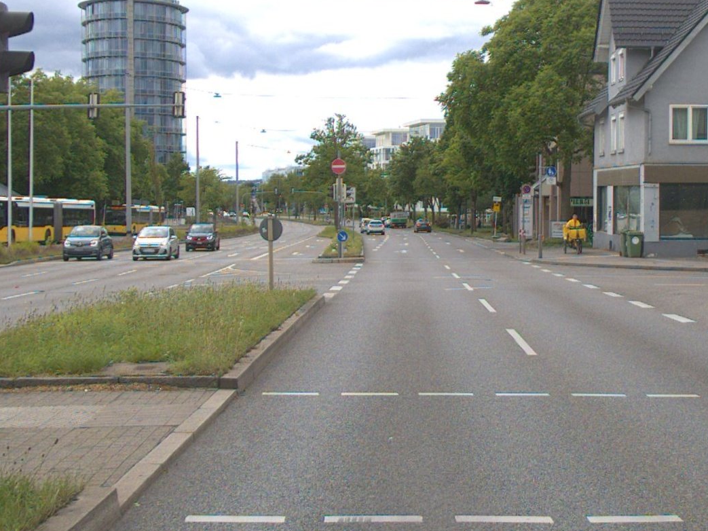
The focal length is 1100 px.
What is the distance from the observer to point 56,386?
9943mm

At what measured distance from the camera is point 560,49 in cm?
5859

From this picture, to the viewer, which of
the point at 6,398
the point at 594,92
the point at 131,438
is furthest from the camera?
the point at 594,92

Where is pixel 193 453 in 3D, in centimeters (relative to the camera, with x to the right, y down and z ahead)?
(-105, 119, 743)

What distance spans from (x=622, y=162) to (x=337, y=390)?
129 feet

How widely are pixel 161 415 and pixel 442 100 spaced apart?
2198 inches

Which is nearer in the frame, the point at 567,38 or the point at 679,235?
the point at 679,235

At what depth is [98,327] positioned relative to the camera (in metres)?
12.0

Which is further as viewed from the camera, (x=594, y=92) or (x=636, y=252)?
(x=594, y=92)

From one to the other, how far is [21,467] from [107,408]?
6.71ft

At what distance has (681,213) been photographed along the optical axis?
165 feet

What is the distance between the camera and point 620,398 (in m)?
9.65

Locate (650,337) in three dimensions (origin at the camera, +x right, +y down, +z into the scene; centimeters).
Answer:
(406, 94, 1481)

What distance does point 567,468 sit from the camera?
22.6ft

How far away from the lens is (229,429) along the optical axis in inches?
326

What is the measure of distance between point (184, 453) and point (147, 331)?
17.0ft

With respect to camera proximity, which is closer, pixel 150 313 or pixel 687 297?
pixel 150 313

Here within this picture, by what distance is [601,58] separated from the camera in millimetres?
50515

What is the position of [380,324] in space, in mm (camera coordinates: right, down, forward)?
(397, 828, 16096)

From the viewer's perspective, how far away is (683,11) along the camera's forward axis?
152ft

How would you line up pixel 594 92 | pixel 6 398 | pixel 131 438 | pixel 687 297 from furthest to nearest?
pixel 594 92, pixel 687 297, pixel 6 398, pixel 131 438

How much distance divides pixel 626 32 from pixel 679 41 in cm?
397

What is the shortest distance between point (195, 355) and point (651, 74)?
35480mm
